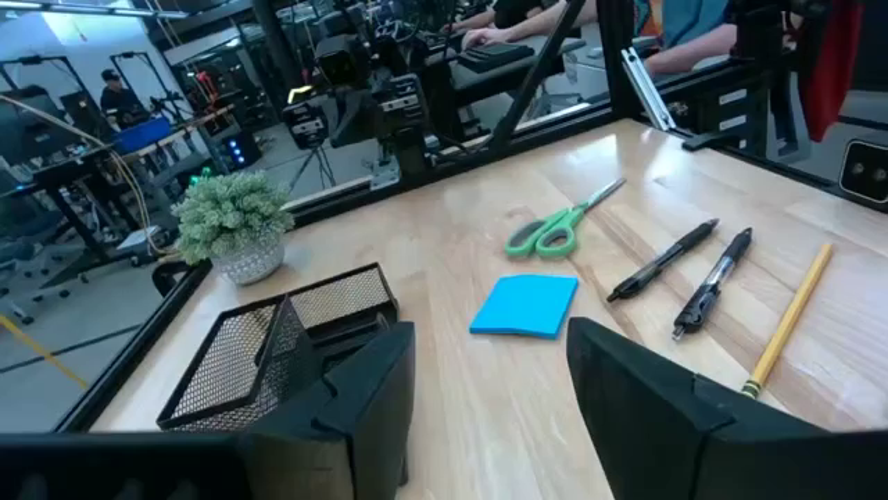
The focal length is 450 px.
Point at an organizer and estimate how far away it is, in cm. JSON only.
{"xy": [275, 342], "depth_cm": 27.2}
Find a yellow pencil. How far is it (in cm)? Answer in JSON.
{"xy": [766, 363], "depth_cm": 26.2}
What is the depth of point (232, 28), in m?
4.657
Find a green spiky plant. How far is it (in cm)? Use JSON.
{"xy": [229, 214], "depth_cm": 55.5}
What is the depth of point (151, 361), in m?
0.513
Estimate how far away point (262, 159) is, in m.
5.024
